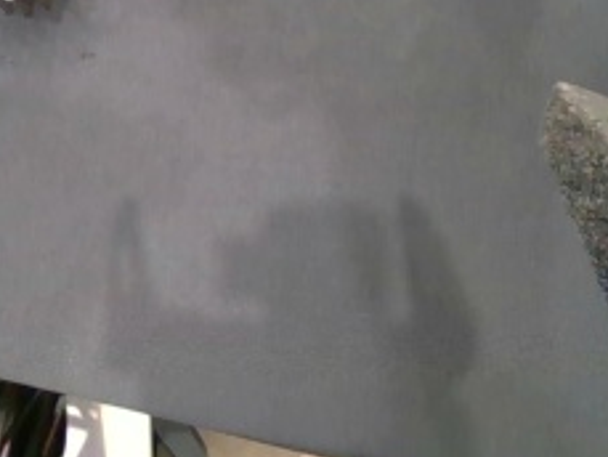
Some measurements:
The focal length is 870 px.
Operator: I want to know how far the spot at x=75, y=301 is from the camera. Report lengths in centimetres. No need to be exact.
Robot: Roughly 32 centimetres.
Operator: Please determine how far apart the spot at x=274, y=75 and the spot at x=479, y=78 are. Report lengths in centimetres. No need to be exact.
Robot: Roughly 7 centimetres in a straight line.
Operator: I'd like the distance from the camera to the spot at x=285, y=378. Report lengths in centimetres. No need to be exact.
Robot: It's roughly 32 centimetres from the lens.
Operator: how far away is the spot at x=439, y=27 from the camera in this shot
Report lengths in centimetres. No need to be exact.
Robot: 32 centimetres or so.
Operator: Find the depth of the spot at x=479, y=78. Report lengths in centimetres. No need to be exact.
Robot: I'd say 32 centimetres.
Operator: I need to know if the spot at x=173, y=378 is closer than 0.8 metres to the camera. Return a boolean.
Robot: True
